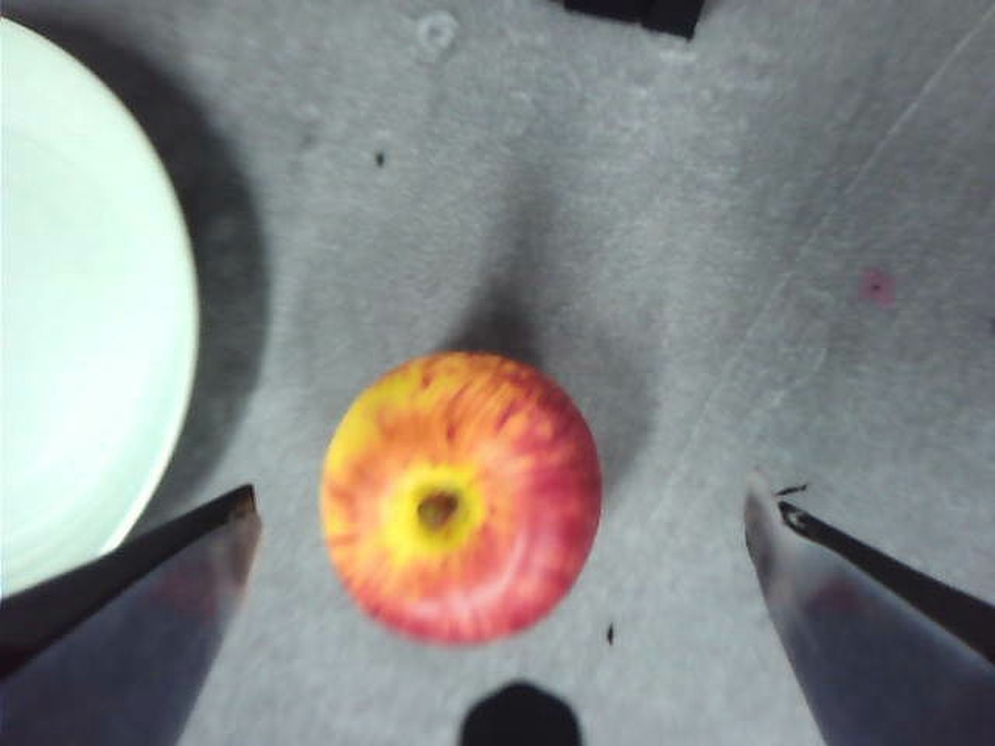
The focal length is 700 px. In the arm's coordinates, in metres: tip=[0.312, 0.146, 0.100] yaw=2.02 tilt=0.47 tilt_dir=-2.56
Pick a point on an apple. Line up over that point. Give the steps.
Apple: pixel (460, 495)
Going straight down, the gripper lands at: (514, 496)
Gap right in the image: about -0.012 m
Gap up in the image: about 0.000 m
Image right, in the arm's axes = (cos(yaw), sin(yaw)) = (cos(2.02), sin(2.02)) = (-0.434, 0.901)
Image up, in the arm's axes = (-sin(yaw), cos(yaw)) = (-0.901, -0.434)
Move = gap right * image right + gap up * image up = -0.012 * (-0.434, 0.901) + 0.000 * (-0.901, -0.434) = (0.005, -0.011) m
Goal = tip + move = (0.312, 0.146) + (0.005, -0.011) = (0.317, 0.135) m
Distance to move = sqrt(0.005^2 + (-0.011)^2) = 0.012 m
Already lined up (within 0.02 m)? 0.012 < 0.02, so yes
